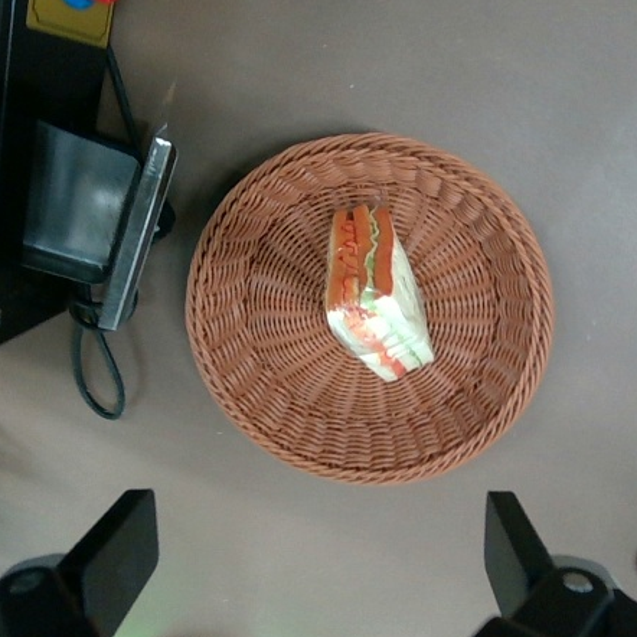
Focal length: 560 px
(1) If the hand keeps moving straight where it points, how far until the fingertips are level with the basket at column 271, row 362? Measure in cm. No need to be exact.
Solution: 35 cm ahead.
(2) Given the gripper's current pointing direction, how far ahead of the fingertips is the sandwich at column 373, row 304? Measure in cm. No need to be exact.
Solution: Something like 20 cm.
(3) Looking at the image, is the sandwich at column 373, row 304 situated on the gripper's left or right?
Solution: Confirmed: right.
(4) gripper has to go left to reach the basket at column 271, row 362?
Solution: yes
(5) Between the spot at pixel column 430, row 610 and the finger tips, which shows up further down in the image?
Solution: The spot at pixel column 430, row 610 is further down in the image.
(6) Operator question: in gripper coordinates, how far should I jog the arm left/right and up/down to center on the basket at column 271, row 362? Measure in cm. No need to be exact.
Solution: Shift 7 cm left and 5 cm down.
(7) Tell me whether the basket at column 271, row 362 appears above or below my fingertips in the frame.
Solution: The basket at column 271, row 362 appears above the fingertips in the frame.
